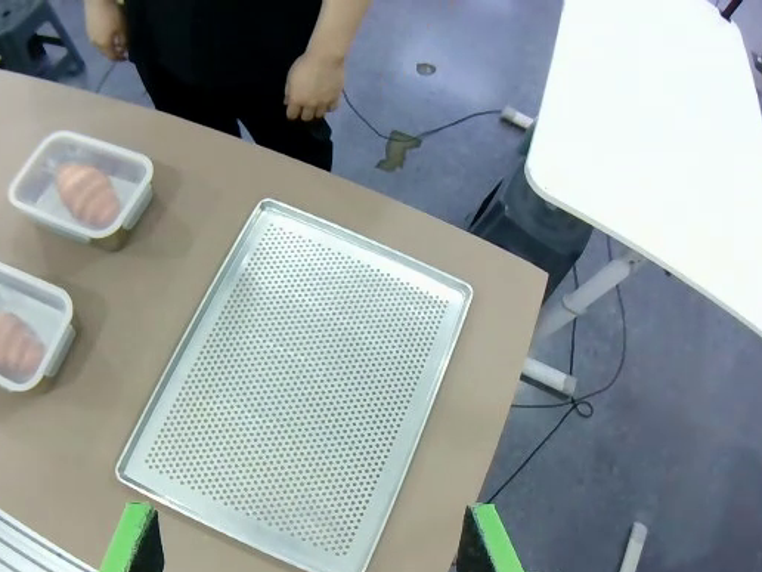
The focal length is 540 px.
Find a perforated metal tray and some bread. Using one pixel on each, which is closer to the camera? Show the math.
Perforated metal tray: at (276, 432), depth ≈ 61.7 cm
Bread: at (87, 192), depth ≈ 69.1 cm
Depths: 61.7 < 69.1
Closer to the camera: perforated metal tray
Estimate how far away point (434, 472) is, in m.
0.616
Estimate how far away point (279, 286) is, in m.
0.666
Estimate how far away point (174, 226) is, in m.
0.682
